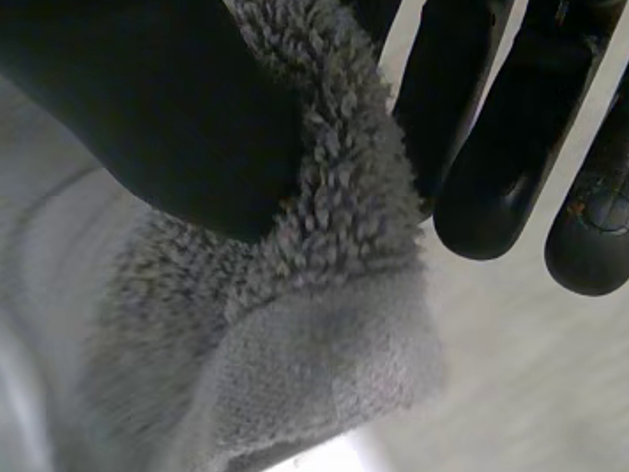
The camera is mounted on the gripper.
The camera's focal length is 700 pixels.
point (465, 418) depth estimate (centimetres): 55.2
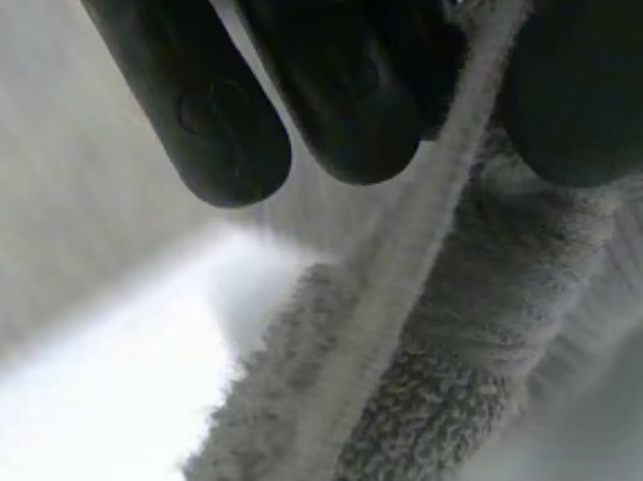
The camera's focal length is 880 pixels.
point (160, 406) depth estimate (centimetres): 50.4
